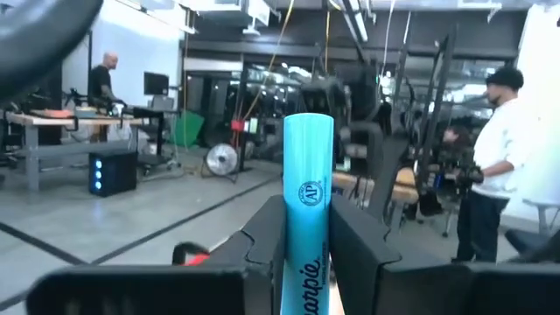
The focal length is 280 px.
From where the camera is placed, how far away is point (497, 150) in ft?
5.862

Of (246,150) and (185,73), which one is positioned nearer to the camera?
(246,150)

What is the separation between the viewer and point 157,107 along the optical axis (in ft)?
13.432

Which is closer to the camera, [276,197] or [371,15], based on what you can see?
[276,197]

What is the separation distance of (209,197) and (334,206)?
11.928 ft

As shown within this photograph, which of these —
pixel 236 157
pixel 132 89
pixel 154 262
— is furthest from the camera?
pixel 132 89

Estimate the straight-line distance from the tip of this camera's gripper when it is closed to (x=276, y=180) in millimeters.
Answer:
4569

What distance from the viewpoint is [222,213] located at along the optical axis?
10.428ft

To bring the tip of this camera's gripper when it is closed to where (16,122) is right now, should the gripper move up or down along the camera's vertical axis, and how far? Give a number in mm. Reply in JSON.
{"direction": "up", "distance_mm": 372}

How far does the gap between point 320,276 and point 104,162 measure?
356.3 cm

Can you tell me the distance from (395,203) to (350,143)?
5.316 feet

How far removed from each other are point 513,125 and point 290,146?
2.181m

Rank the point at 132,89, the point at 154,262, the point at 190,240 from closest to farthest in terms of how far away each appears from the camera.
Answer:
the point at 154,262
the point at 190,240
the point at 132,89

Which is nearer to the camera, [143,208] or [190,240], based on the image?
[190,240]

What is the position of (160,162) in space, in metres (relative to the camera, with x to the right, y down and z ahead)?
(-1.785, 0.031, 4.163)

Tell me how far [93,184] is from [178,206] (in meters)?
0.994

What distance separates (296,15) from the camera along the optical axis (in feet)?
15.977

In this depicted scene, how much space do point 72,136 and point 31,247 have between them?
1.641 m

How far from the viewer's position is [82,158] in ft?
11.284

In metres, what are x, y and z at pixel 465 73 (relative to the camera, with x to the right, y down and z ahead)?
(2.733, -1.280, 4.166)

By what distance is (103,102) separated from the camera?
3592mm

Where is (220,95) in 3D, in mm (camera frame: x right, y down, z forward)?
(-1129, -1178, 5185)

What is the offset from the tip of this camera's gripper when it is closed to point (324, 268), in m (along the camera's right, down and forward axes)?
(0.004, 0.016, -0.017)

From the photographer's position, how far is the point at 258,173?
195.50 inches

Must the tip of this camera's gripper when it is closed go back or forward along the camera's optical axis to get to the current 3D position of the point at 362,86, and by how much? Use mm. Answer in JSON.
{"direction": "forward", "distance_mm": 295}

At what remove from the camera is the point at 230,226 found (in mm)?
2883

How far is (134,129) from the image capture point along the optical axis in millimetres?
3731
